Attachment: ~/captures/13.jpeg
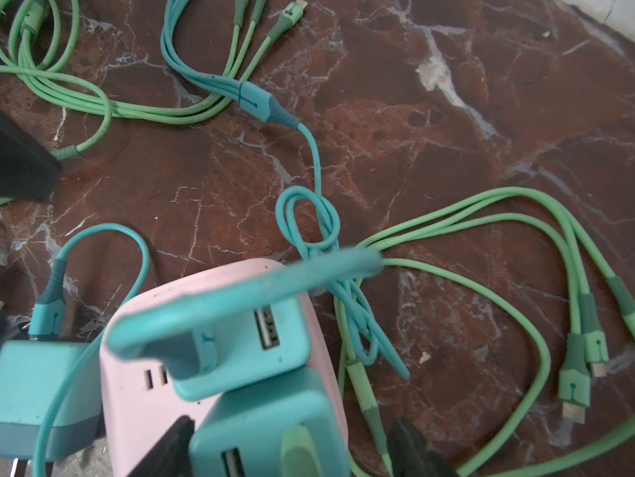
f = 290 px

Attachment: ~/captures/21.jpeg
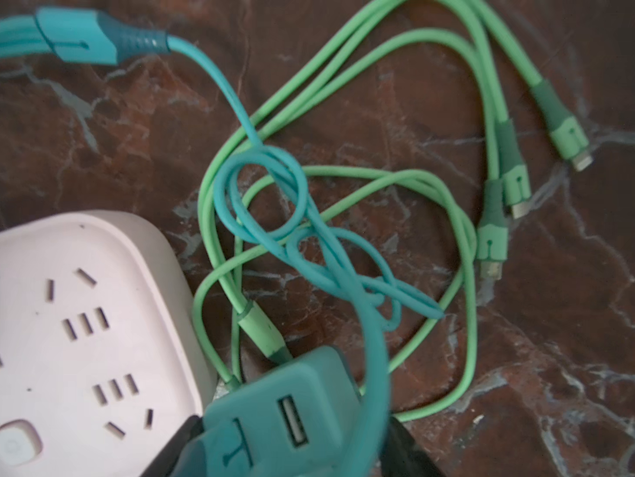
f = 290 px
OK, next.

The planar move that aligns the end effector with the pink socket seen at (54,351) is 8 cm left and 1 cm up.
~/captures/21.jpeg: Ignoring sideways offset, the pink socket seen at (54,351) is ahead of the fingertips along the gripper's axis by 2 cm.
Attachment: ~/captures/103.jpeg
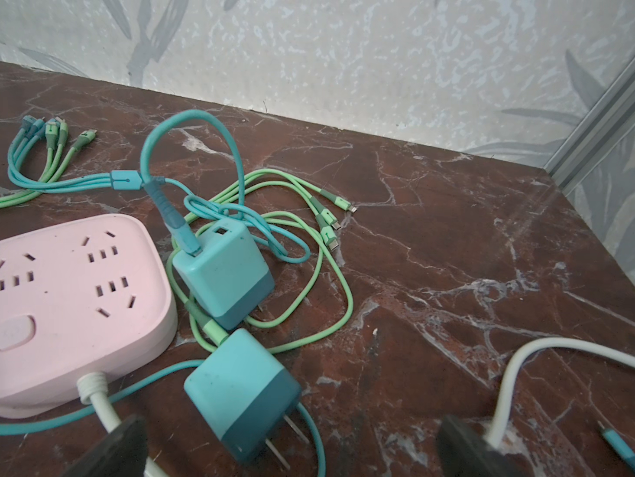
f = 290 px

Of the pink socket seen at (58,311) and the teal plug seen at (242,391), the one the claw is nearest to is the teal plug.
